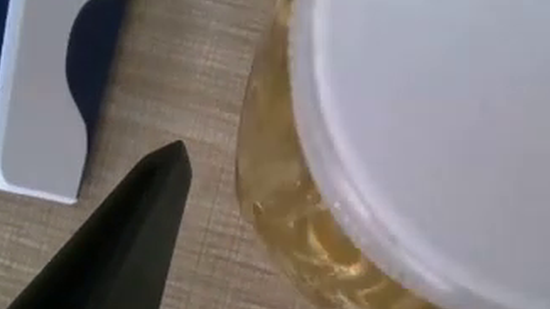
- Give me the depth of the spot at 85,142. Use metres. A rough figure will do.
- The depth is 0.22 metres.
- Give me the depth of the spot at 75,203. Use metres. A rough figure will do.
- The depth is 0.23 metres.
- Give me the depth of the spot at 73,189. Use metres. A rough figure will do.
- The depth is 0.22 metres.
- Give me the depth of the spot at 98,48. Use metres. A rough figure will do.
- The depth is 0.22 metres.
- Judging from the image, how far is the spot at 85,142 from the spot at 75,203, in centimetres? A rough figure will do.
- Roughly 3 centimetres in a straight line.
